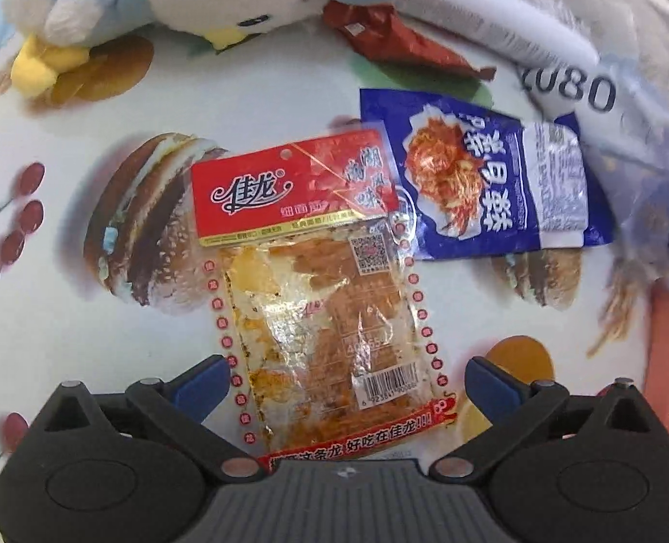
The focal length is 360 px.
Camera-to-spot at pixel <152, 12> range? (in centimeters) It's about 15.1 cm away.
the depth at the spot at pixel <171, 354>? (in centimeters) About 15.1 cm.
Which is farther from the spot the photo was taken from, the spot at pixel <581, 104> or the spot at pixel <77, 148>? The more distant is the spot at pixel <581, 104>.
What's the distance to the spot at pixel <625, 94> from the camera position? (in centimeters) The camera is 18.2 cm from the spot at pixel <625, 94>.
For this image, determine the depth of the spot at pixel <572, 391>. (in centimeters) About 18.9 cm from the camera.
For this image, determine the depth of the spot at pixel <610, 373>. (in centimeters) 20.0 cm or so.
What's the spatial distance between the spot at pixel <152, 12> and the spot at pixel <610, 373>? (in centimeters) Straight line: 38.3 cm.
